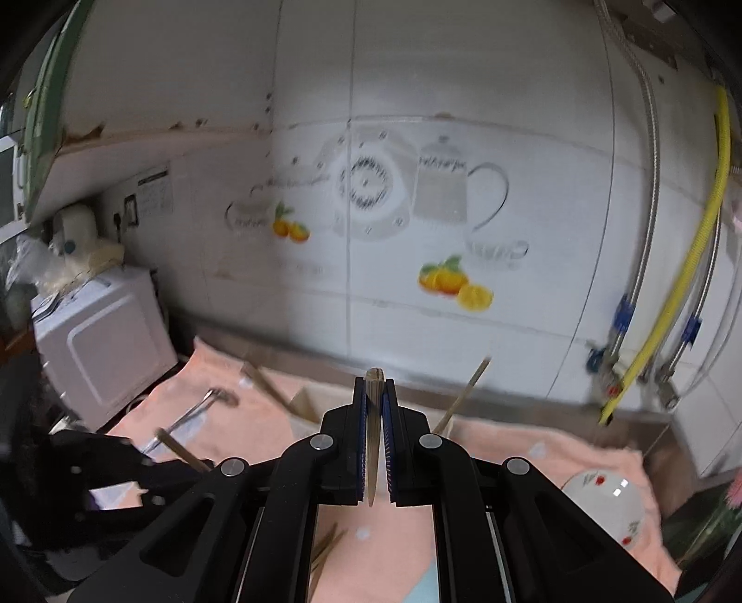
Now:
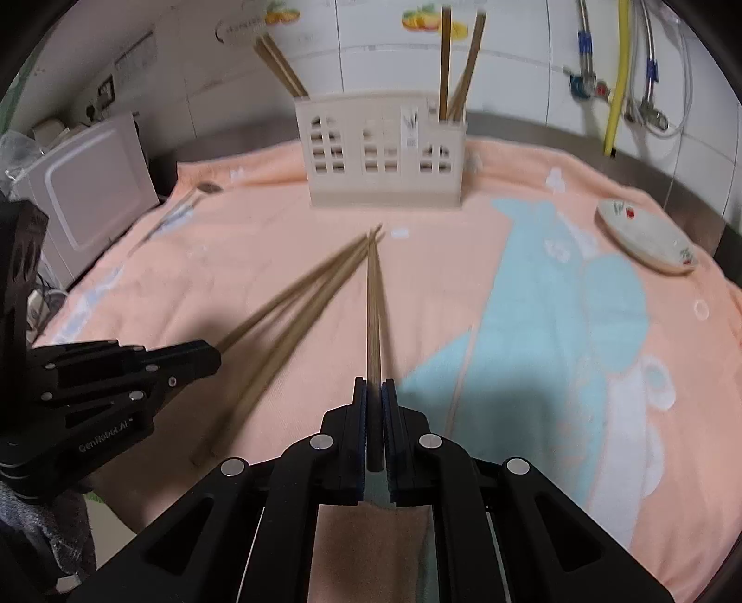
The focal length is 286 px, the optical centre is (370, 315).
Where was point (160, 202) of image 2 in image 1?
[179, 364]
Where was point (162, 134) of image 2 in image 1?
[181, 294]
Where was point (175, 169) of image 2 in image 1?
[192, 341]
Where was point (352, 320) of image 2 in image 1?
out of view
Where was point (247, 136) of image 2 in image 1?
[257, 351]
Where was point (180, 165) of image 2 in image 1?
[196, 340]
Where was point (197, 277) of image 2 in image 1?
hidden
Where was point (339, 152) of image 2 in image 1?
hidden
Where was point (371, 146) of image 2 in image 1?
hidden
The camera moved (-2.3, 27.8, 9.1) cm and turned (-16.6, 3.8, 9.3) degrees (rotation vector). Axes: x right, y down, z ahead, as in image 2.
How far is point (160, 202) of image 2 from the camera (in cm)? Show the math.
Match in image 1: (179, 364)
Lens distortion: too large to triangulate
Depth ≈ 47.5 cm
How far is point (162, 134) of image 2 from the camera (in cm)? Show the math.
Match in image 1: (181, 294)
Lens distortion: too large to triangulate
Depth ≈ 41.6 cm
